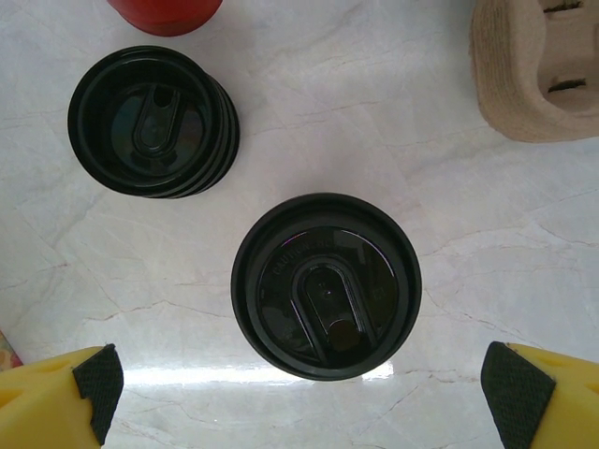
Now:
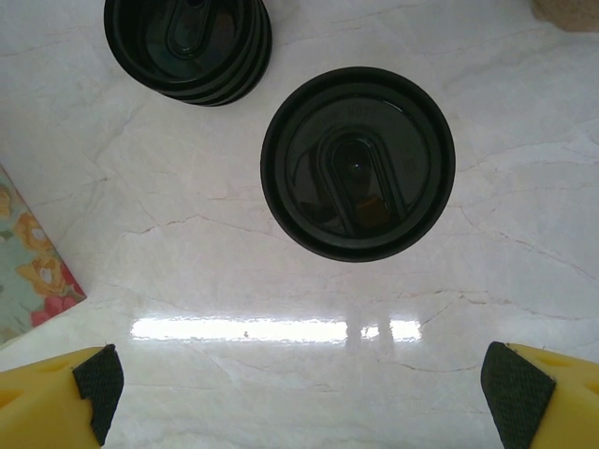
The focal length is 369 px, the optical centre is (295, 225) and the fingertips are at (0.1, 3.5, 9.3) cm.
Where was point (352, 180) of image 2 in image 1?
[323, 306]
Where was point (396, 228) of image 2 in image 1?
[369, 357]
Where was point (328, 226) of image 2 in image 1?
[301, 352]
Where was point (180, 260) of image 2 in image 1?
[145, 347]
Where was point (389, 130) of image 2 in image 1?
[359, 259]
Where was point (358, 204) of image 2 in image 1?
[330, 329]
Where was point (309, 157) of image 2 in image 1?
[280, 285]
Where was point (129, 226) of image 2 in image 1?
[90, 313]
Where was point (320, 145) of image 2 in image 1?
[291, 273]
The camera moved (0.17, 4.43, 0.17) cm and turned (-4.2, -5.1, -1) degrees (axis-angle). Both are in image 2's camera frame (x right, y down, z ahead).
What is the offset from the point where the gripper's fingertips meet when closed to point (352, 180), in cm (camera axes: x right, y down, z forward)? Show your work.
In image 1: (323, 306)
Lens distortion: small
With the camera's turn undone = (323, 306) rotated by (4.2, 5.1, 1) degrees = (355, 279)
Disparity in y = 279 − 180 = 99 px
Pixels from centre = 279 − 225 = 54 px
Depth = (focal length × move down − pixels from centre × move ahead) / disparity = (369 × 4.43 − 54 × 0.17) / 99 = (1634.67 − 9.18) / 99 = 1625.49 / 99 = 16.4 cm
Right of the camera = (x − centre x) × depth / focal length = (352 − 295) × 16.4 / 369 = 2.5 cm
Down from the camera = (y − centre y) × depth / focal length = (180 − 225) × 16.4 / 369 = -2.0 cm
Offset = (right, down, depth) − fingertips = (2.5, -2.0, 16.4) − (0.1, 3.5, 9.3) = (2.4, -5.5, 7.1) cm
Between the fingers? no
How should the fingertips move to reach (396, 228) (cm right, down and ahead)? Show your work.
In image 1: (369, 357)
Lens distortion: small
With the camera's turn undone = (369, 357) rotated by (4.2, 5.1, 1) degrees = (400, 331)
Disparity in y = 331 − 228 = 103 px
Pixels from centre = 331 − 225 = 106 px
Depth = (focal length × move down − pixels from centre × move ahead) / disparity = (369 × 4.43 − 106 × 0.17) / 103 = (1634.67 − 18.02) / 103 = 1616.65 / 103 = 15.7 cm
Right of the camera = (x − centre x) × depth / focal length = (396 − 295) × 15.7 / 369 = 4.3 cm
Down from the camera = (y − centre y) × depth / focal length = (228 − 225) × 15.7 / 369 = 0.1 cm
Offset = (right, down, depth) − fingertips = (4.3, 0.1, 15.7) − (0.1, 3.5, 9.3) = (4.2, -3.4, 6.4) cm
Between the fingers? no
